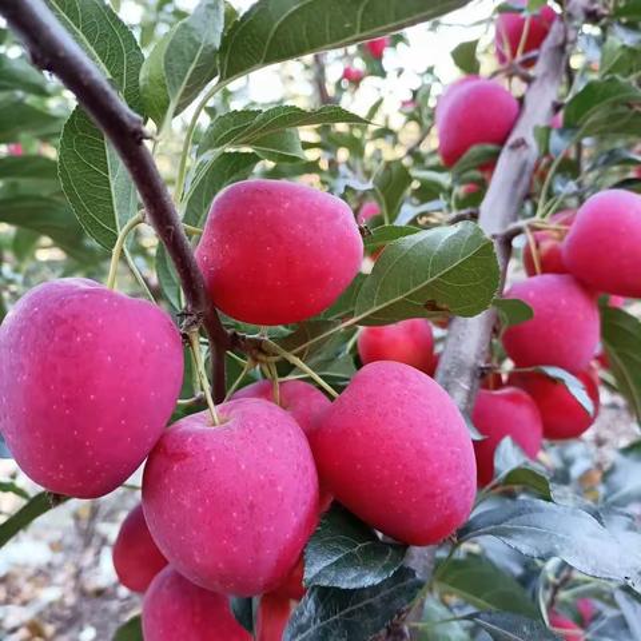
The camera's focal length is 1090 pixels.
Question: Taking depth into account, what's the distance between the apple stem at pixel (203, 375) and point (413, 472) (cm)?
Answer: 6.3 centimetres

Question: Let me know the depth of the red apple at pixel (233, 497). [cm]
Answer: 27.6 centimetres

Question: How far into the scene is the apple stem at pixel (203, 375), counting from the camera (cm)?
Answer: 29.7 centimetres

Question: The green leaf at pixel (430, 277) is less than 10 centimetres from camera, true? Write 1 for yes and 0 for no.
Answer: 0

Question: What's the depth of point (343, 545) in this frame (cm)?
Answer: 30.4 centimetres

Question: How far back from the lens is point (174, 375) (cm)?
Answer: 28.4 centimetres

